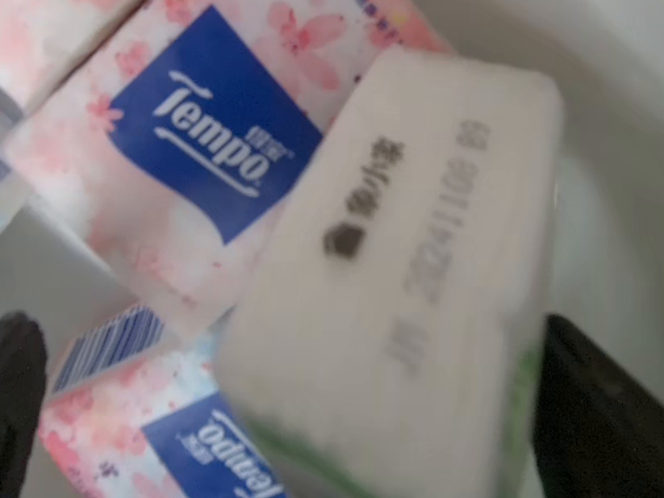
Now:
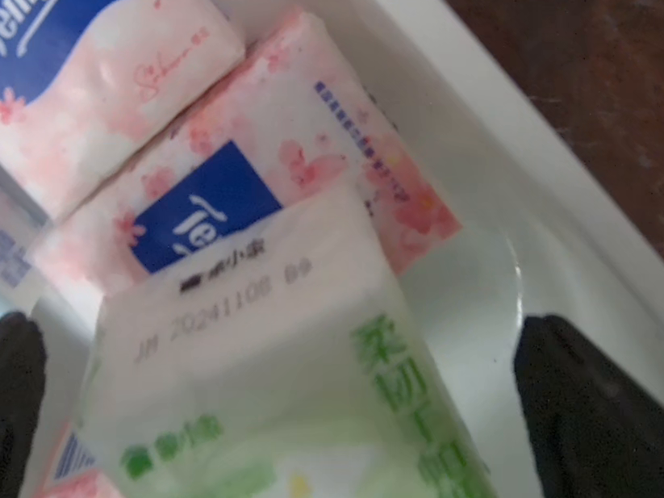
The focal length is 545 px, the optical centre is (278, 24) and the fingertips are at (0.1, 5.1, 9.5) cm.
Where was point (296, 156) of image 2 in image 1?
[287, 19]
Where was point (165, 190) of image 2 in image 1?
[142, 67]
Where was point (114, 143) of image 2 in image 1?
[79, 15]
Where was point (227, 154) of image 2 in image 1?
[208, 21]
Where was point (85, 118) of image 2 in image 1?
out of view
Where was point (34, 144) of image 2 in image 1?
out of view
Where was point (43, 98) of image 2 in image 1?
out of view
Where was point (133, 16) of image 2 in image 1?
out of view
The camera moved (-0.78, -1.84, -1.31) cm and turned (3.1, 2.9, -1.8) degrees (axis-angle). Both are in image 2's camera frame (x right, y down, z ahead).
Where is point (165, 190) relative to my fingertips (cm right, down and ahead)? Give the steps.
In image 1: (142, 67)
Lens distortion: small, but non-square pixels can throw off triangulation
Estimated depth ≈ 10.7 cm
Right of the camera ≈ -2.2 cm
Down from the camera ≈ 3.0 cm
From the fingertips = (right, down, depth) - fingertips = (-2.2, 3.0, 10.7) - (0.1, 5.1, 9.5) = (-2.3, -2.1, 1.2) cm
Would closing now pinch that exact spot? no
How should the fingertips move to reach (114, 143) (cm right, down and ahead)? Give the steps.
In image 1: (79, 15)
Lens distortion: small, but non-square pixels can throw off triangulation
Estimated depth ≈ 10.5 cm
Right of the camera ≈ -3.2 cm
Down from the camera ≈ 2.1 cm
From the fingertips = (right, down, depth) - fingertips = (-3.2, 2.1, 10.5) - (0.1, 5.1, 9.5) = (-3.3, -3.0, 1.0) cm
Would closing now pinch that exact spot? no
